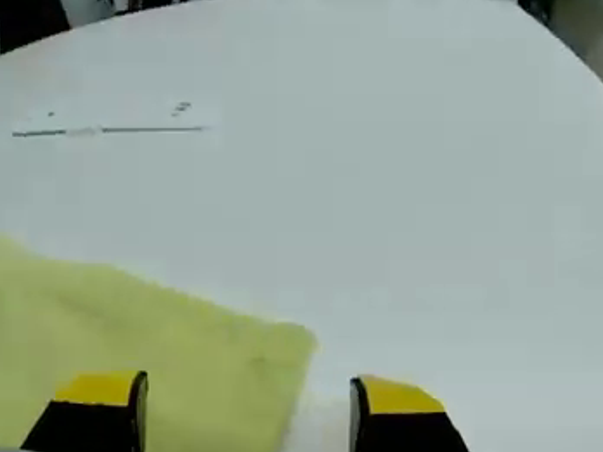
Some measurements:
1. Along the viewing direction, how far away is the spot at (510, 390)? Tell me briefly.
Seen from the camera, the spot at (510, 390) lies at a depth of 5.1 inches.
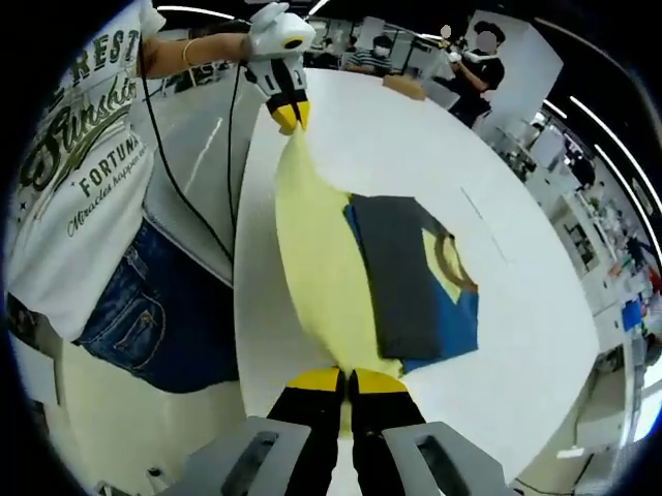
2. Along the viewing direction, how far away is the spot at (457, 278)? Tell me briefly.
Seen from the camera, the spot at (457, 278) lies at a depth of 14.1 inches.
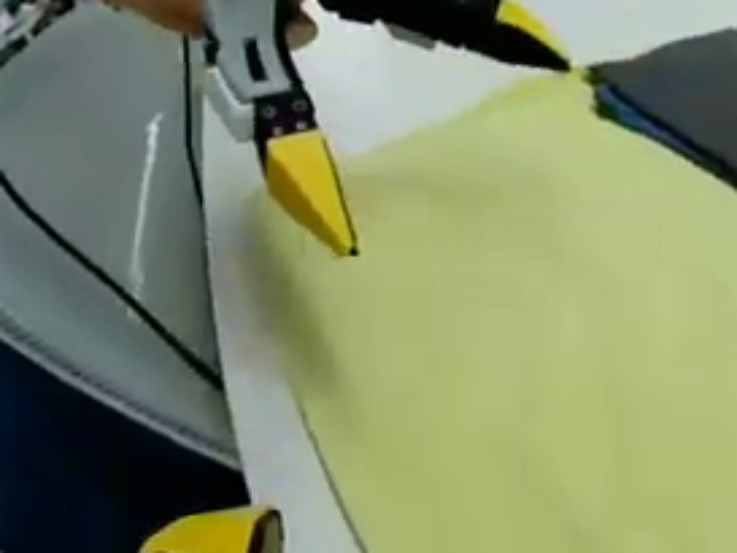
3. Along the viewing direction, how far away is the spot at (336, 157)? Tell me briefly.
Seen from the camera, the spot at (336, 157) lies at a depth of 14.5 inches.
